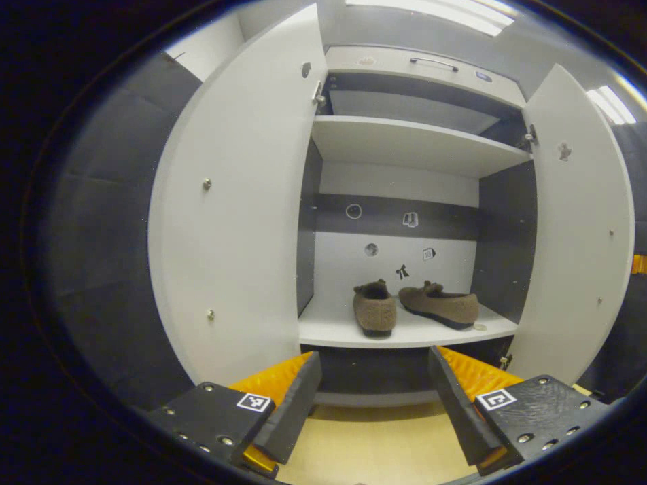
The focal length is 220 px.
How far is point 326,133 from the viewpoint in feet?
1.375

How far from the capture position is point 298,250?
18.45 inches

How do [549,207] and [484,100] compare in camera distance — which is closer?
[549,207]

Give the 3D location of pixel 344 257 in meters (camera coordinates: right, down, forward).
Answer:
(0.060, 0.051, 0.638)

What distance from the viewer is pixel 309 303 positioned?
0.577 meters

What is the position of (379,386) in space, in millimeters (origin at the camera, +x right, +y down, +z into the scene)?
(124, 438, 446)

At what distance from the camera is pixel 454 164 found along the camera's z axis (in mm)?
486

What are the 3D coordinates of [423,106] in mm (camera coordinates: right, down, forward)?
(251, -436, 441)

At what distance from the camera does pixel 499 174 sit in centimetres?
43.6

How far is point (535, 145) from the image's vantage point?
0.258 m

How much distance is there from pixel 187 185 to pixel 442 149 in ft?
1.673

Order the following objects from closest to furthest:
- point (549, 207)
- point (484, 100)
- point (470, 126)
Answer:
1. point (549, 207)
2. point (484, 100)
3. point (470, 126)

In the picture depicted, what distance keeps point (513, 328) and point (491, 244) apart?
295 mm

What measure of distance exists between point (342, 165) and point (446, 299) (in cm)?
51.2

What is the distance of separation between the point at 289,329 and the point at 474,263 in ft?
1.990

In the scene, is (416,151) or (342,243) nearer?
(416,151)

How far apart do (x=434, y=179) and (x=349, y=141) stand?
0.324m

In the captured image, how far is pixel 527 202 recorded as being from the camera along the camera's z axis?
326 mm

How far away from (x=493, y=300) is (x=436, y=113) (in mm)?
642

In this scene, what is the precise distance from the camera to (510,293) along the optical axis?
373mm

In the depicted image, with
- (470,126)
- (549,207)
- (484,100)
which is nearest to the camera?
(549,207)

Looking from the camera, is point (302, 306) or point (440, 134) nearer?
point (440, 134)

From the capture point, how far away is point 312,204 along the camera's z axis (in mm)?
556
